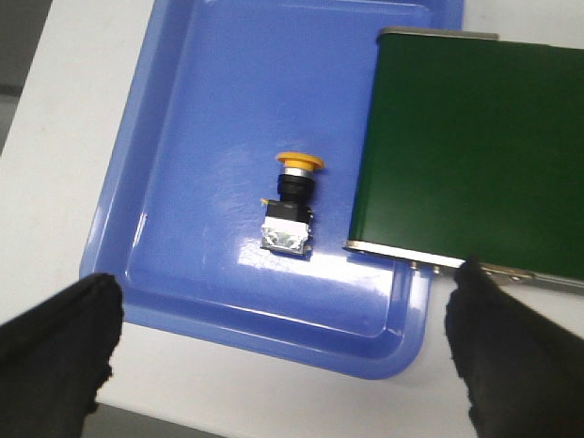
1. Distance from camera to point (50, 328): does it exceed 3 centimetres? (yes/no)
Yes.
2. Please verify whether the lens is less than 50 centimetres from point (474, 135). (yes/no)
Yes.
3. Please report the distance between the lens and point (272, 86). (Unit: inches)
15.6 inches.
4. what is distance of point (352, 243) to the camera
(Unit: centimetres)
29.7 centimetres.
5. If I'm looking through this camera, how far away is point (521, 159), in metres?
0.289 metres.
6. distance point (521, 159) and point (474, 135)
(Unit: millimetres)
31 millimetres.
